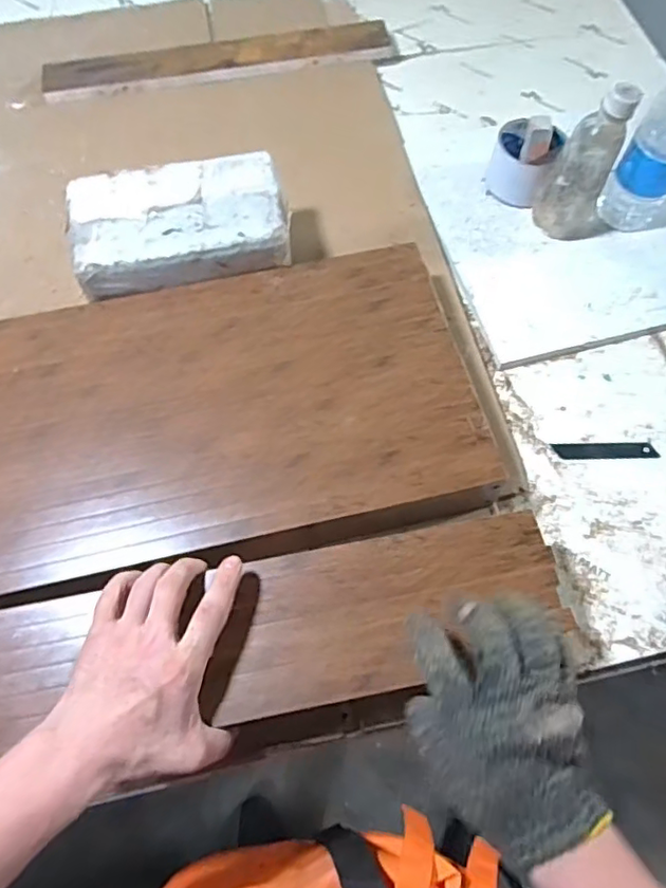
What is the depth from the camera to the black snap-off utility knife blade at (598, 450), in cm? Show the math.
Edges: (554, 452), (655, 450)
Physical span across the line of sight ≈ 9.8 cm
Span in the image = √((655 - 554)² + (452 - 450)²) = 101 px
Focal length ≈ 610 px
Distance = focal length · physical span / span in the image = 610 · 9.8 / 101 = 59.2 cm
